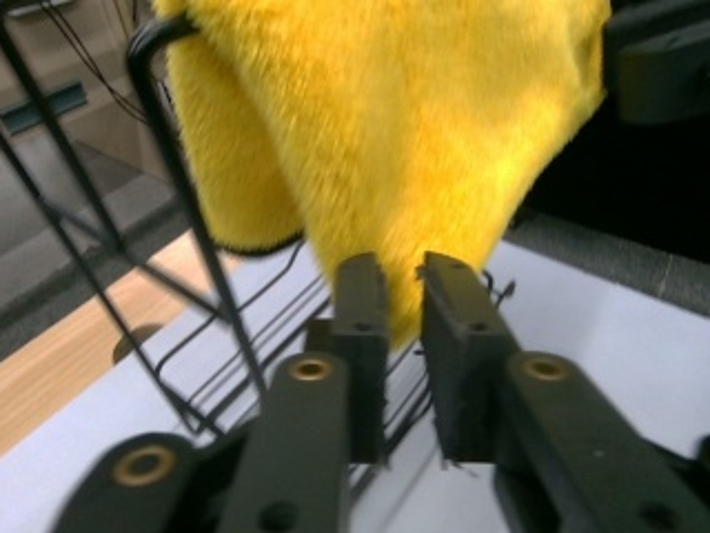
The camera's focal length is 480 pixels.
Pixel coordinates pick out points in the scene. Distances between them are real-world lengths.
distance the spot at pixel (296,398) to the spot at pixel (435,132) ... 99 millimeters
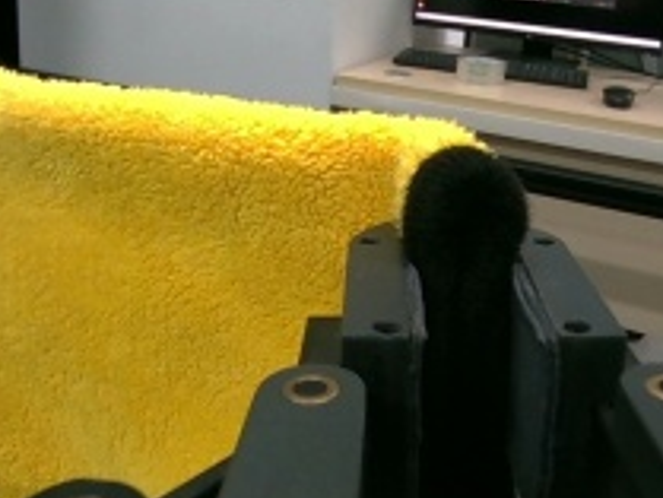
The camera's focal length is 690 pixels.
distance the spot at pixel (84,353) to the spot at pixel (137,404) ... 17 millimeters
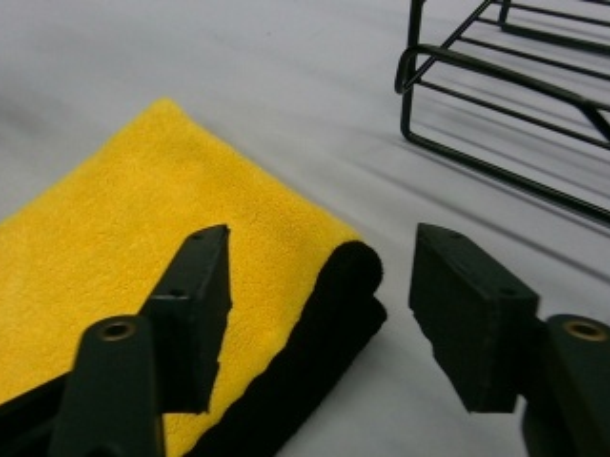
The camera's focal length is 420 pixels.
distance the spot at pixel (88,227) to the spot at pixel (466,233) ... 160 millimeters
